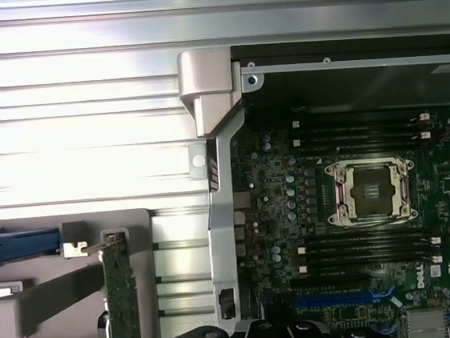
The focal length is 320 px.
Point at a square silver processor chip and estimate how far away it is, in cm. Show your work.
Pixel: (371, 186)
Edges: (336, 194), (408, 189)
Size in pixels = √((408 - 336)² + (194 - 189)²) = 72 px
Physical size ≈ 8.3 cm
Depth = focal length · physical size / size in pixels = 320 · 8.3 / 72 = 36.9 cm
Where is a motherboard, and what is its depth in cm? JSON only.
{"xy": [365, 223], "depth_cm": 35.3}
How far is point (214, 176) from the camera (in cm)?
22.0
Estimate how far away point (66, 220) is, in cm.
36.5
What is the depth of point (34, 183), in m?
0.37
